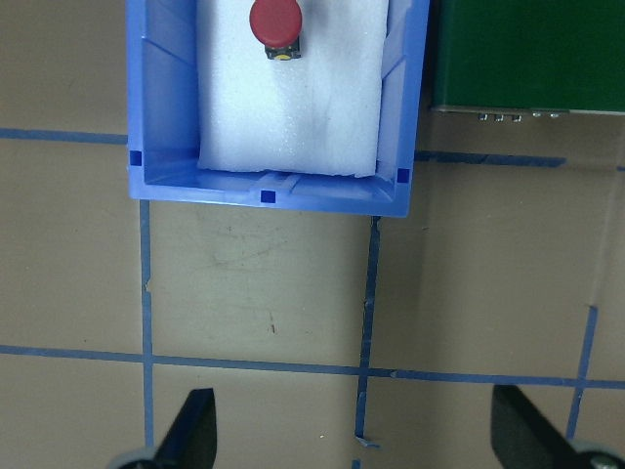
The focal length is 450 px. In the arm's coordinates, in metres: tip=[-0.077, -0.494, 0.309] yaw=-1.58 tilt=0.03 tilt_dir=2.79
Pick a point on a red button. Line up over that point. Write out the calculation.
Red button: pixel (274, 21)
Going straight down, the gripper lands at: (332, 248)
Gap right in the image ~ -0.041 m
Gap up in the image ~ 0.188 m
Image right, in the arm's axes = (cos(yaw), sin(yaw)) = (cos(-1.58), sin(-1.58)) = (-0.009, -1.000)
Image up, in the arm's axes = (-sin(yaw), cos(yaw)) = (1.000, -0.009)
Move = gap right * image right + gap up * image up = -0.041 * (-0.009, -1.000) + 0.188 * (1.000, -0.009) = (0.188, 0.039) m
Goal = tip + move = (-0.077, -0.494) + (0.188, 0.039) = (0.111, -0.455) m
Length of the move = sqrt(0.188**2 + 0.039**2) = 0.192 m
Lined up to begin with (within 0.02 m)? 0.192 >= 0.02, so no
